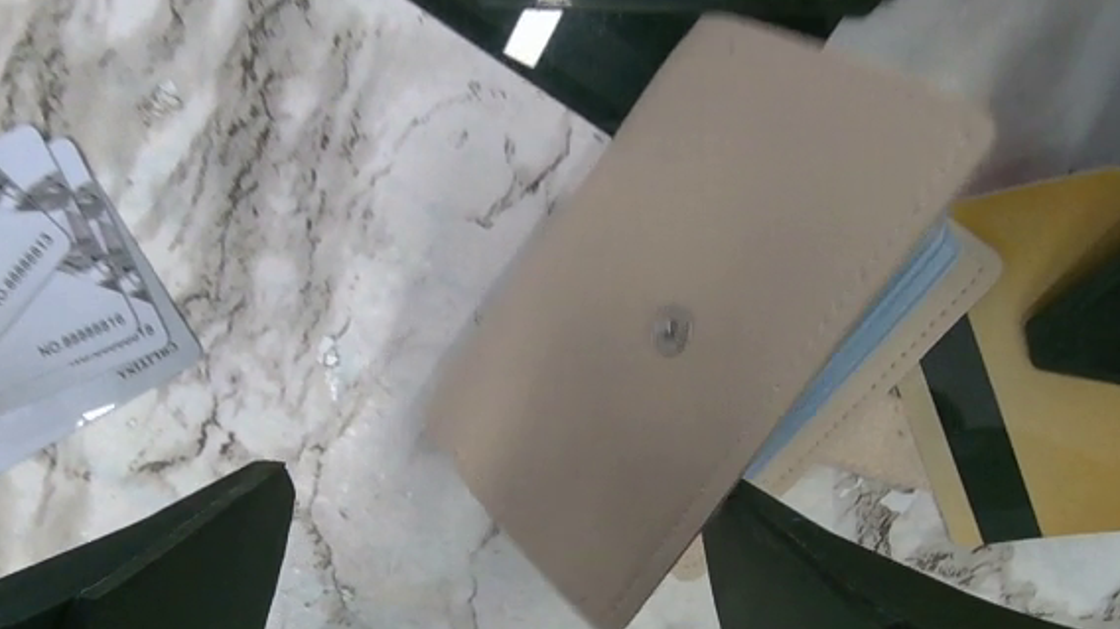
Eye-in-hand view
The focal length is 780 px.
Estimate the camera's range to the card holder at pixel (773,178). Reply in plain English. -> Approximately 13.0 cm.
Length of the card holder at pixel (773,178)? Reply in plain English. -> Roughly 10.5 cm.
